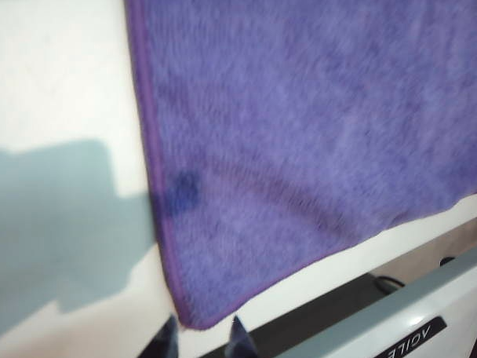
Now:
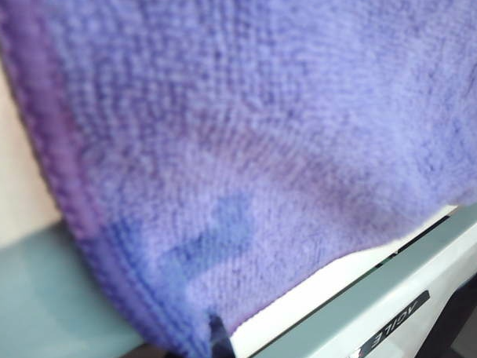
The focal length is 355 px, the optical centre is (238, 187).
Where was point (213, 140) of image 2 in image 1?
[219, 170]
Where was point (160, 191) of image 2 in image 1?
[194, 194]
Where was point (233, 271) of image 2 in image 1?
[237, 251]
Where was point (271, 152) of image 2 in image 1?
[249, 176]
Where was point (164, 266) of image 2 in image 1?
[196, 237]
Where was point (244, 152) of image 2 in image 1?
[235, 176]
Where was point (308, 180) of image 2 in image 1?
[276, 194]
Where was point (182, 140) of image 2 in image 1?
[204, 169]
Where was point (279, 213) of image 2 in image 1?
[263, 217]
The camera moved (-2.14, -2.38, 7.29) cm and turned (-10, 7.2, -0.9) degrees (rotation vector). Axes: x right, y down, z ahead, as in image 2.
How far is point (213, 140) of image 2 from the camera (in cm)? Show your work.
Match in image 1: (219, 170)
Lens distortion: small
Corrected for the turn = (219, 170) rotated by (10, -7.2, 0.9) degrees = (173, 105)
Shift in x = 173 - 213 = -40 px
Pixels from centre = 173 - 238 = -65 px
Depth = (focal length · move right - pixels from centre · move ahead) / shift = (355 · (-2.14) - (-65) · 7.29) / (-40) = (-759.7 - (-473.85)) / (-40) = -285.85 / (-40) = 7.1 cm
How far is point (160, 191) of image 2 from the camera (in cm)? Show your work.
Match in image 1: (194, 194)
Lens distortion: small
Corrected for the turn = (194, 194) rotated by (10, -7.2, 0.9) degrees = (147, 130)
Shift in y = 130 - 191 = -61 px
Pixels from centre = 130 - 187 = -57 px
Depth = (focal length · move down - pixels from centre · move ahead) / shift = (355 · (-2.38) - (-57) · 7.29) / (-61) = (-844.9 - (-415.53)) / (-61) = -429.37 / (-61) = 7.0 cm
